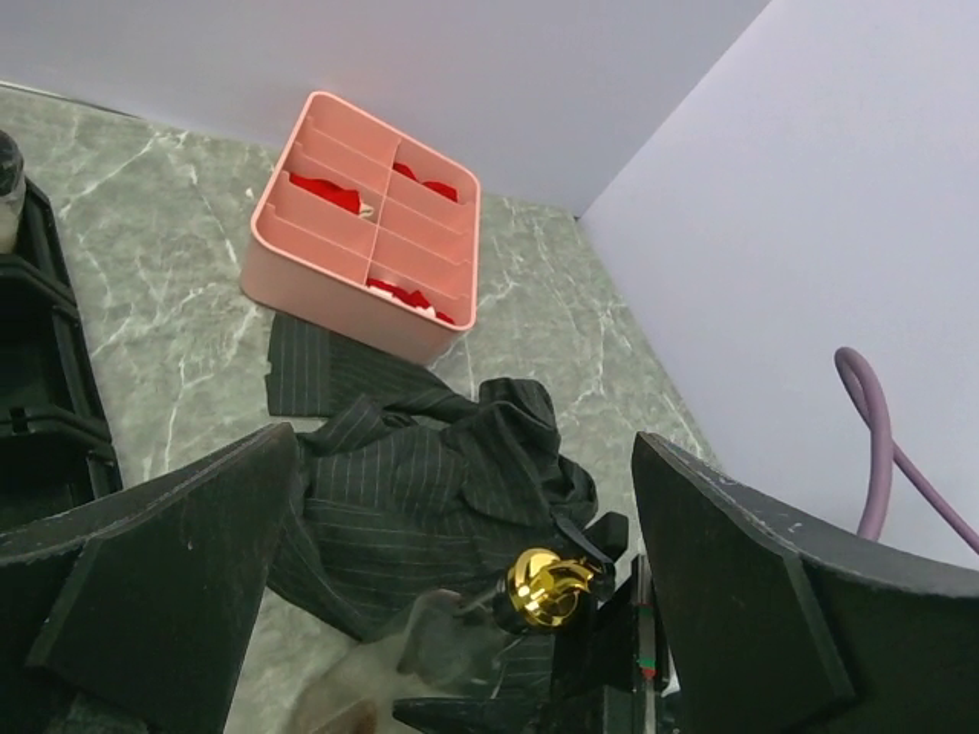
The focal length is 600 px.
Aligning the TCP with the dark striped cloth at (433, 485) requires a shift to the left.
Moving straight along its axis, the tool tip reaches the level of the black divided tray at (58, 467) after 112 millimeters.
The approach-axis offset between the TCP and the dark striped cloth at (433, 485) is 172 millimeters.
